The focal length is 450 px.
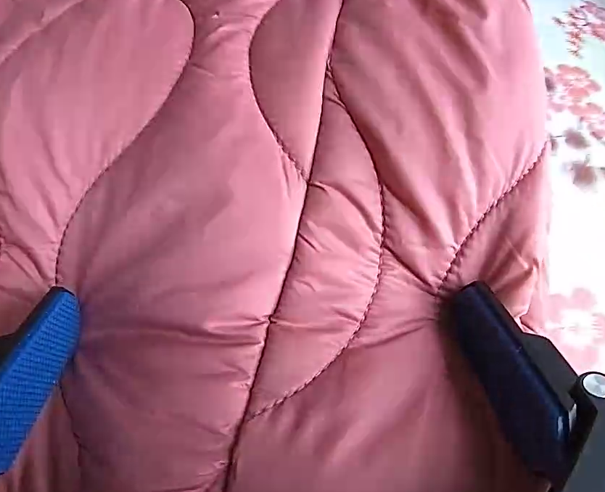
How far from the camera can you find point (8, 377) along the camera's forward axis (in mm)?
75

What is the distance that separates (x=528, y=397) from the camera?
84 mm

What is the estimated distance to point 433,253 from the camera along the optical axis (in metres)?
0.115

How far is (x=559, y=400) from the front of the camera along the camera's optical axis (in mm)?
76

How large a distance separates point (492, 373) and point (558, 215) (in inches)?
4.92

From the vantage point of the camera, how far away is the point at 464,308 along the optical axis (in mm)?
112

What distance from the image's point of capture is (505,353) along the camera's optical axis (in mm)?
94

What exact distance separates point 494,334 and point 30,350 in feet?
0.349

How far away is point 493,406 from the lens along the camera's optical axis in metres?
0.097

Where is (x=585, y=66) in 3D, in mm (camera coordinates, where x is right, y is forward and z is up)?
(201, 246, 113)

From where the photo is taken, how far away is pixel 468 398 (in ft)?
0.337

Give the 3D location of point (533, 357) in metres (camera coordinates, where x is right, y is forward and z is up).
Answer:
(0.051, 0.088, -0.027)

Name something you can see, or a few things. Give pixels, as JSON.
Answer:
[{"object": "pink quilted garment", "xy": [252, 139]}]
